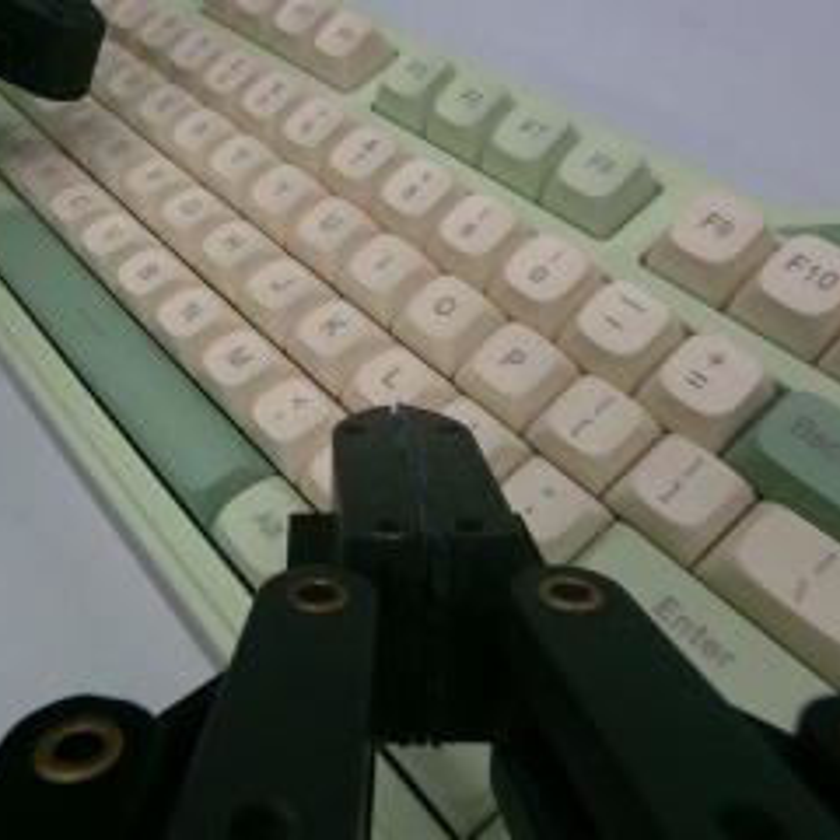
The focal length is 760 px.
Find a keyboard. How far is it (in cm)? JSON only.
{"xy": [281, 239], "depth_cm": 18.4}
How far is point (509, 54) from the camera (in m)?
0.250
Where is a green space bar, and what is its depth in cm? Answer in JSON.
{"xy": [208, 463], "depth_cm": 15.0}
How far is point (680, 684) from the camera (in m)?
0.054
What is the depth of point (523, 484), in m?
0.133
